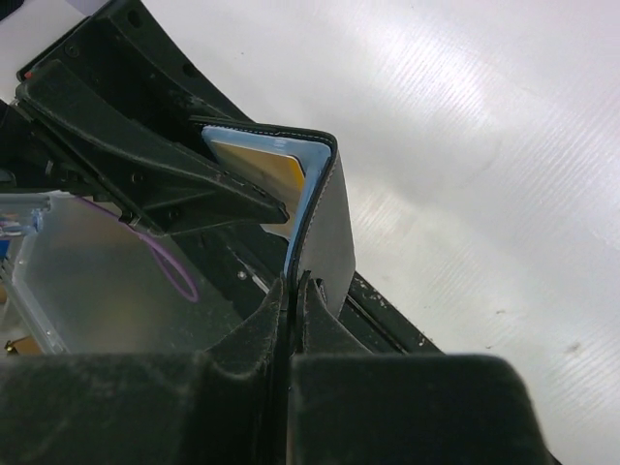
the point at (309, 214) depth estimate	5.8 inches.
closer to viewer the point at (382, 217) vs the point at (102, 101)	The point at (102, 101).
est. distance the point at (309, 214) to the point at (382, 217)	10.1 inches.
3D dist the point at (501, 343) to the point at (498, 342)	0.1 inches.
farther from viewpoint the point at (261, 190) vs the point at (111, 406)	The point at (261, 190).
the point at (498, 342) range from camera	13.8 inches.
spatial distance the point at (102, 101) to the point at (261, 190)	3.2 inches.
lens-to-point at (501, 343) distance	13.7 inches.
